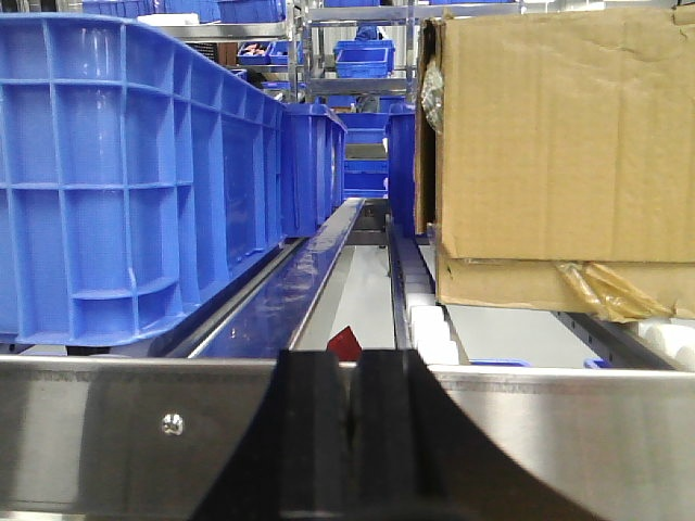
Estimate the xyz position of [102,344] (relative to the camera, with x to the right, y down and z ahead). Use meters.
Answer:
(-0.121, 0.050, 0.269)

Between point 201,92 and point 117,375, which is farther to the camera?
point 201,92

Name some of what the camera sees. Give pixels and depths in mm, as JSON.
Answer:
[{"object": "cardboard carton", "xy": [558, 140], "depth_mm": 344}]

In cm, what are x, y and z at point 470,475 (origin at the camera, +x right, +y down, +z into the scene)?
(1.7, 3.2, 7.5)

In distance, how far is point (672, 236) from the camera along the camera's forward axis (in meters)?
0.342

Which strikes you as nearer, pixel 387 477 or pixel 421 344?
pixel 387 477

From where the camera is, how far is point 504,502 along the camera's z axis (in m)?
0.070

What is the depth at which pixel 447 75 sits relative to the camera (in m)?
0.349

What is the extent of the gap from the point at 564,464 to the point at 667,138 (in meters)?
0.222

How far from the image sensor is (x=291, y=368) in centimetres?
10.5

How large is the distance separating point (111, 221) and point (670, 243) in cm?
33.1

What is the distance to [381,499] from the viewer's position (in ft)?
0.260

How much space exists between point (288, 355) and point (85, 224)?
0.203 meters

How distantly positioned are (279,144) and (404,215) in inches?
7.78

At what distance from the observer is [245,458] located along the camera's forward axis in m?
0.081

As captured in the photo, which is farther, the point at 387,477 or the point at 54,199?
the point at 54,199

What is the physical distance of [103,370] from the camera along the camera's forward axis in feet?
0.689

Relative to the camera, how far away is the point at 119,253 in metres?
0.280
